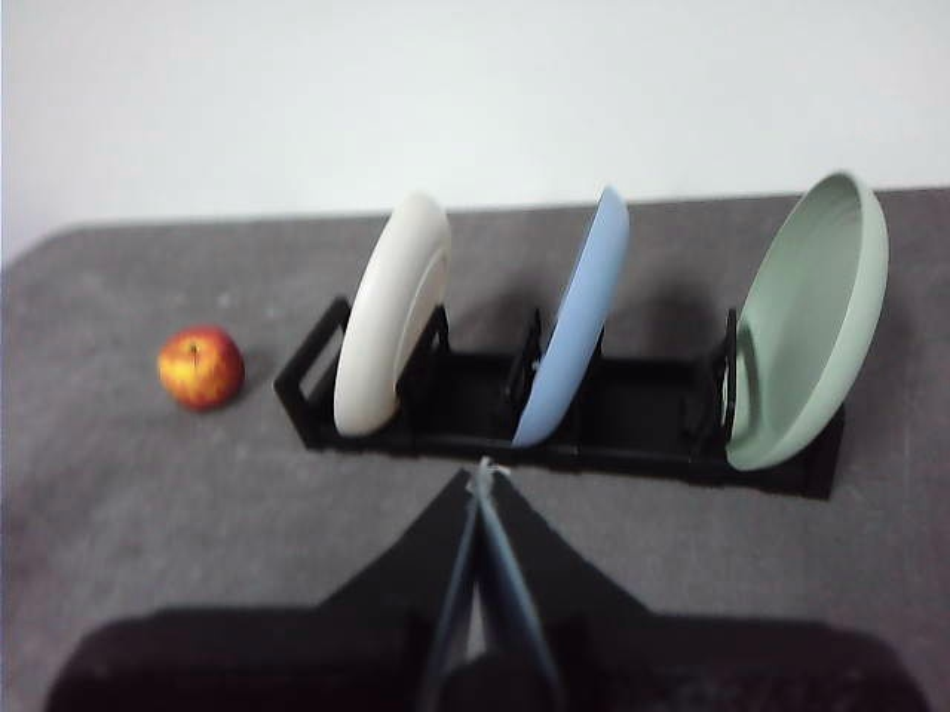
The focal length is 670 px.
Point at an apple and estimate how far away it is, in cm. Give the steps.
Position in the image: (199, 362)
Opposite edges: (177, 332), (224, 403)
Size in pixels = sqrt((224 - 177)**2 + (403 - 332)**2) = 85 px
True size ~ 7.7 cm
Depth = focal length * true size / size in pixels = 670 * 7.7 / 85 = 60.7 cm
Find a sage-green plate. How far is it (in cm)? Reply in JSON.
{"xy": [809, 315], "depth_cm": 45.0}
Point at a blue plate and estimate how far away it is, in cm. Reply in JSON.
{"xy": [588, 295], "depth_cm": 38.4}
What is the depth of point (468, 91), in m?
0.74
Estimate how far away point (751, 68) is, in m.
0.66
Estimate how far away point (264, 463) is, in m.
0.56
